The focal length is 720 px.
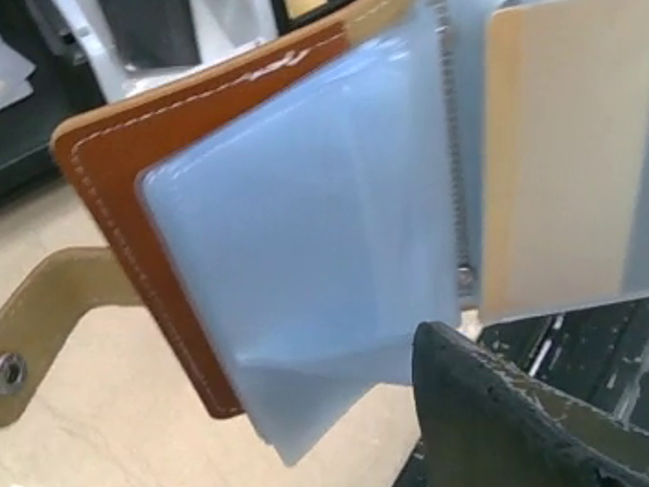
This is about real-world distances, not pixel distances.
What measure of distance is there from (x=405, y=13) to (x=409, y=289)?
6.6 centimetres

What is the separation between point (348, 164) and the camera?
0.149 meters

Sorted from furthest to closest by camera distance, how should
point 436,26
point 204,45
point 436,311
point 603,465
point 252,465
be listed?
point 204,45, point 252,465, point 436,311, point 436,26, point 603,465

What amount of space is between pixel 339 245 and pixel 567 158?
0.171ft

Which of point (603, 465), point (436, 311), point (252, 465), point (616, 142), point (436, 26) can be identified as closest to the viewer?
point (603, 465)

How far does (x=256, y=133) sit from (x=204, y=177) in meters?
0.013

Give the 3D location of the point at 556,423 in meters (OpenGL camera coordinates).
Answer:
(0.029, -0.023, -0.096)

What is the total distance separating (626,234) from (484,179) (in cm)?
4.0

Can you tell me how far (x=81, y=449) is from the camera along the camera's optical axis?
41.7cm

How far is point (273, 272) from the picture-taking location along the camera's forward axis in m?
0.156

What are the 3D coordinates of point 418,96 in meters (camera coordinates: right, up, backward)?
(0.018, 0.029, -0.145)

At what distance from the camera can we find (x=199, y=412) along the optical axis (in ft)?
1.433

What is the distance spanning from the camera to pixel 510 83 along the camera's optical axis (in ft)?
0.477

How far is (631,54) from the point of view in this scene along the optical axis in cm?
14.5

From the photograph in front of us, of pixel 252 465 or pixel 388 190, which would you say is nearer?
pixel 388 190

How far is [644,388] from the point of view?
1.627 ft

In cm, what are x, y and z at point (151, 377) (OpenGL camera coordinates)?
(-10.7, -8.3, -43.7)

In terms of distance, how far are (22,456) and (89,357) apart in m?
0.069

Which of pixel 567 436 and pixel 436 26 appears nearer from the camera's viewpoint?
pixel 567 436

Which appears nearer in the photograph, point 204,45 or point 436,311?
point 436,311

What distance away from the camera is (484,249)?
0.573ft

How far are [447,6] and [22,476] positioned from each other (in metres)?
0.382

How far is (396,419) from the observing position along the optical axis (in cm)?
46.3
